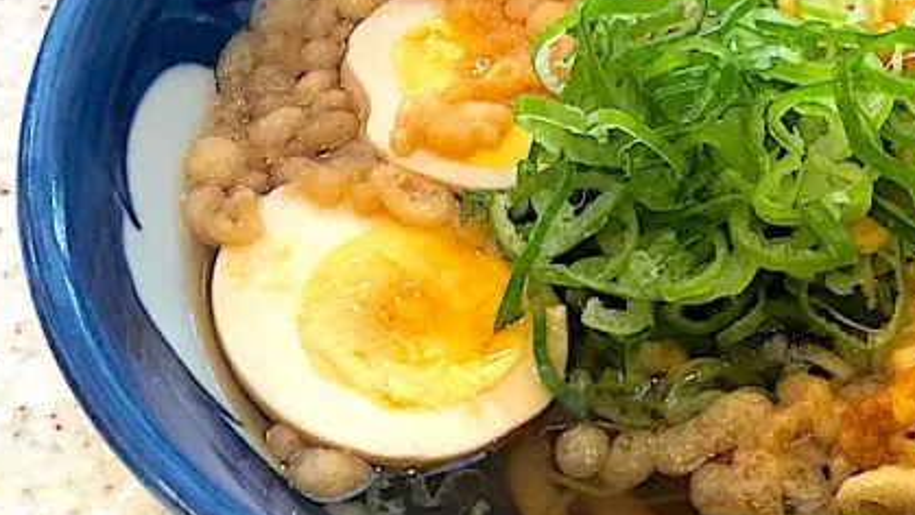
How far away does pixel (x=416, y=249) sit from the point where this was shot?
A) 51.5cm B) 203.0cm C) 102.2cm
A)
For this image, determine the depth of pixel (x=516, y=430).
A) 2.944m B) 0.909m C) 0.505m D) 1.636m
C)
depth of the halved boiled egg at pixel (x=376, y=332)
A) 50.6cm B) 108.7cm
A)
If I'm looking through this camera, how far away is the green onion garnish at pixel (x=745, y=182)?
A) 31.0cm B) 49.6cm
B)
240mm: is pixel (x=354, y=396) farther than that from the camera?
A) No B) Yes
B)
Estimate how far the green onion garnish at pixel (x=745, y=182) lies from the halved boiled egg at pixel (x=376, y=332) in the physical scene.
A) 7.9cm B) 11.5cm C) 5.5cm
C)
